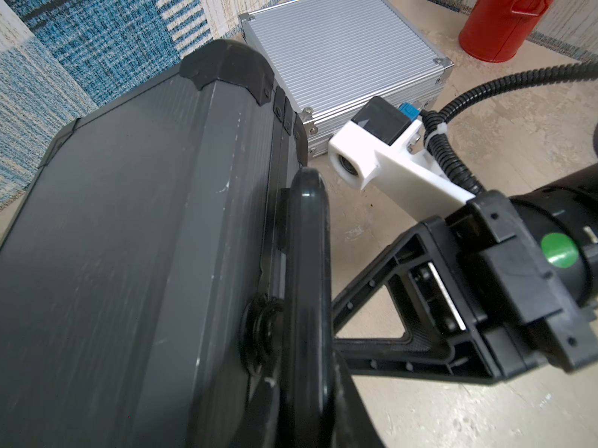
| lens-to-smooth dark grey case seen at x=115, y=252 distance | 4.6 inches |
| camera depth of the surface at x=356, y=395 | 2.8 inches |
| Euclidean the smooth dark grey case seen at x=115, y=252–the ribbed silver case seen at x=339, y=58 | 12.0 inches |
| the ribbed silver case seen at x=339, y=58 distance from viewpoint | 11.9 inches |
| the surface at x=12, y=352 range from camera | 4.9 inches |
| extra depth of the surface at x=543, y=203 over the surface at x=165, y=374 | 1.5 inches |
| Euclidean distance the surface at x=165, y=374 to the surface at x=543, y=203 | 6.7 inches |
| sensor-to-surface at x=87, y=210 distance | 5.8 inches |
